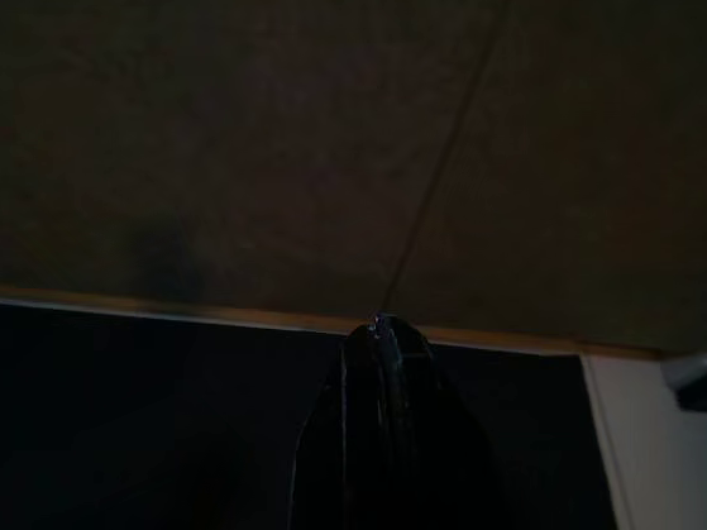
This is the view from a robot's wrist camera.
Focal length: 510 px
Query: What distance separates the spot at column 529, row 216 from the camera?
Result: Roughly 22.3 inches from the viewpoint.
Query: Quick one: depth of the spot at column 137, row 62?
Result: Roughly 16.6 inches.
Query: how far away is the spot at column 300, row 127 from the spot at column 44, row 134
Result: It comes to 10.0 inches.
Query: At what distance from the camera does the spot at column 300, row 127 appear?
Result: I'd estimate 18.6 inches.
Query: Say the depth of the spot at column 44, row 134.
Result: Somewhere near 19.2 inches.
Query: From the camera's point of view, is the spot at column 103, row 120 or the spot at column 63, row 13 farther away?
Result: The spot at column 103, row 120 is further.
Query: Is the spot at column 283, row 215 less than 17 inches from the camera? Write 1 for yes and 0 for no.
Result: 0
